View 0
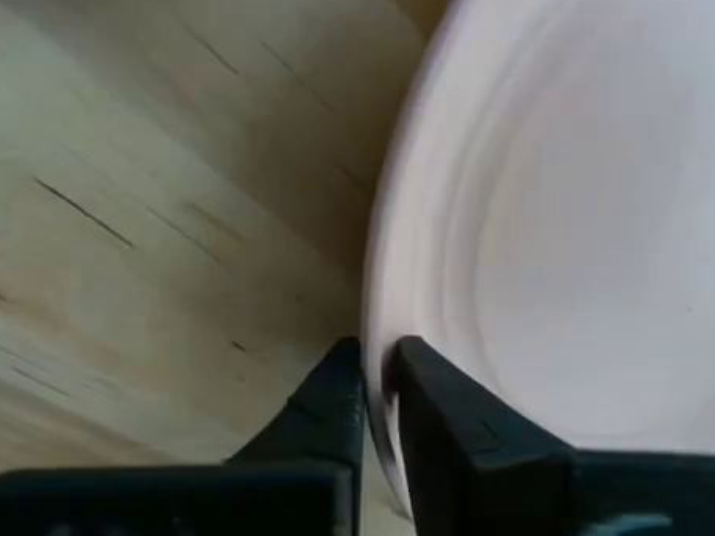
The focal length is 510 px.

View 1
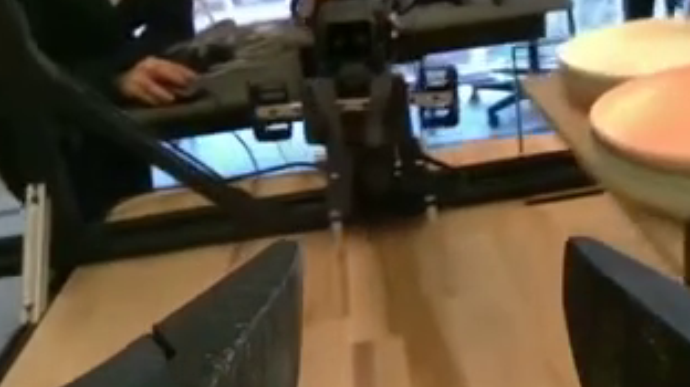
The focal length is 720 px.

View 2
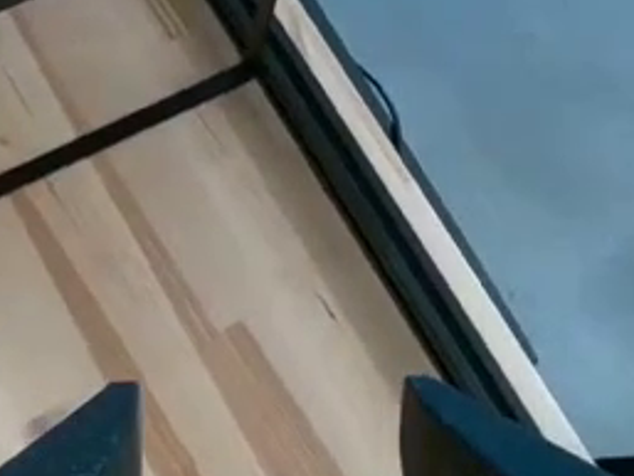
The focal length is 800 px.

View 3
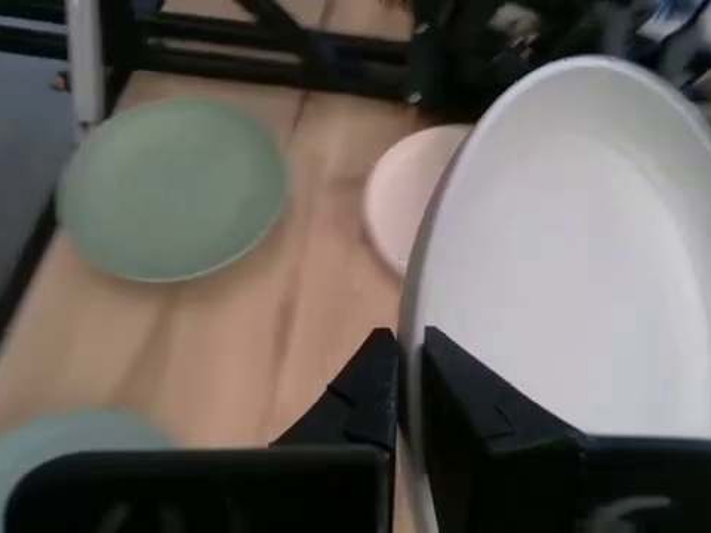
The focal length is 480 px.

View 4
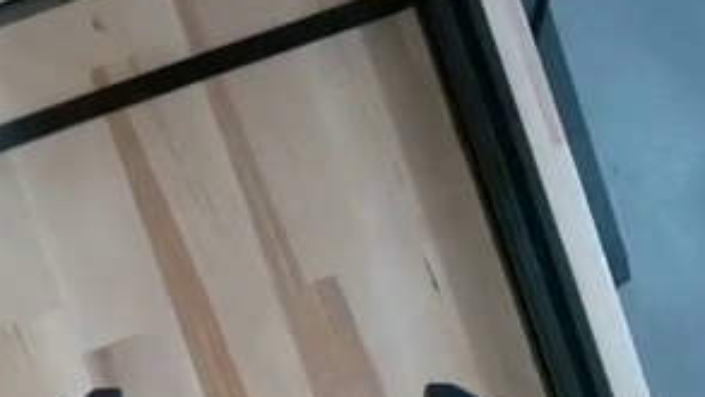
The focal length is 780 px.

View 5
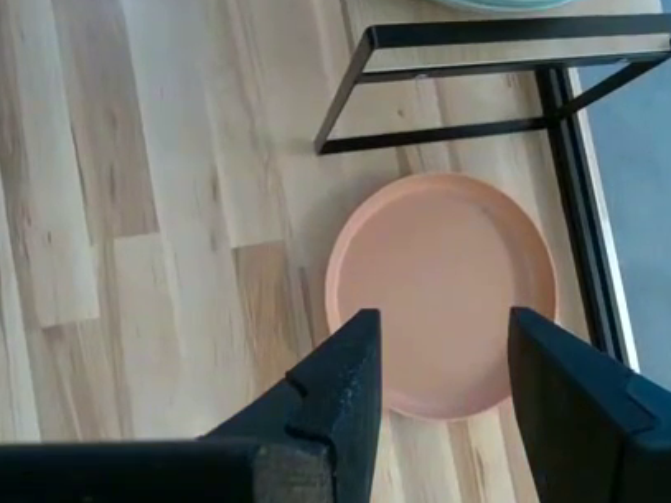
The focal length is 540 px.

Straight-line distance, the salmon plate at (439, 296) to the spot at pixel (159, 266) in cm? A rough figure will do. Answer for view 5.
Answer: about 20 centimeters
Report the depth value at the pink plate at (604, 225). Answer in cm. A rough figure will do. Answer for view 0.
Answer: about 12 centimeters
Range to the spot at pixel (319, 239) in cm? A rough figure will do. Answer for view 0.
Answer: about 11 centimeters
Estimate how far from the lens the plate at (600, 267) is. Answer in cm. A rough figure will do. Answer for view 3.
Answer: about 16 centimeters
